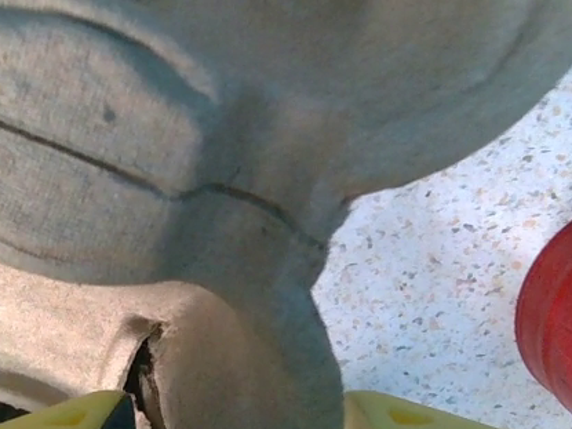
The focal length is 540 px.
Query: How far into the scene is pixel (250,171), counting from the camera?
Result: 6.7 centimetres
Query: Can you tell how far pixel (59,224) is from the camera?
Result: 6.0 centimetres
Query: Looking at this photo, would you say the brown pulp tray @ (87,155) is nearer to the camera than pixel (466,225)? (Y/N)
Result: Y
